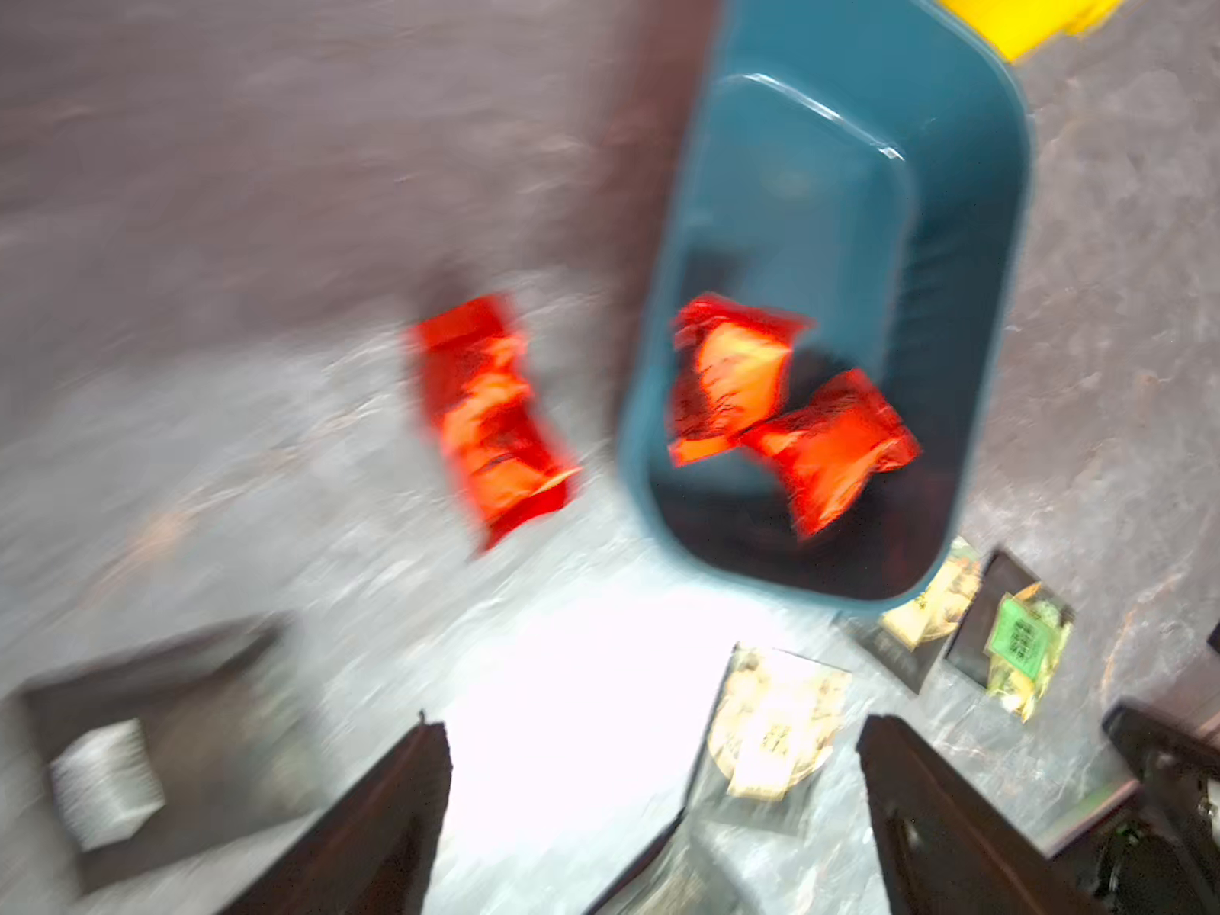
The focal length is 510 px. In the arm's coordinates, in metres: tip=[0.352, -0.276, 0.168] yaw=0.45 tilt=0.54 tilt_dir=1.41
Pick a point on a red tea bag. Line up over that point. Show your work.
Red tea bag: pixel (842, 440)
Where the gripper would land: (550, 558)
Gap right in the picture ≈ 0.126 m
Gap up in the picture ≈ 0.051 m
Picture right, in the arm's axes = (cos(yaw), sin(yaw)) = (cos(0.45), sin(0.45)) = (0.900, 0.435)
Picture up, in the arm's axes = (-sin(yaw), cos(yaw)) = (-0.435, 0.900)
Move = gap right · picture right + gap up · picture up = 0.126 · (0.900, 0.435) + 0.051 · (-0.435, 0.900) = (0.091, 0.101) m
Goal = tip + move = (0.352, -0.276) + (0.091, 0.101) = (0.443, -0.175) m
Distance to move = √(0.091² + 0.101²) = 0.136 m
Lined up to begin with (within 0.02 m)? 0.136 ≥ 0.02, so no
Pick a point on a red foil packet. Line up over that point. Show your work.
Red foil packet: pixel (736, 345)
Where the gripper would land: (550, 558)
Gap right in the picture ≈ 0.068 m
Gap up in the picture ≈ 0.088 m
Picture right, in the arm's axes = (cos(yaw), sin(yaw)) = (cos(0.45), sin(0.45)) = (0.900, 0.435)
Picture up, in the arm's axes = (-sin(yaw), cos(yaw)) = (-0.435, 0.900)
Move = gap right · picture right + gap up · picture up = 0.068 · (0.900, 0.435) + 0.088 · (-0.435, 0.900) = (0.023, 0.109) m
Goal = tip + move = (0.352, -0.276) + (0.023, 0.109) = (0.375, -0.167) m
Distance to move = √(0.023² + 0.109²) = 0.111 m
Lined up to begin with (within 0.02 m)? 0.111 ≥ 0.02, so no
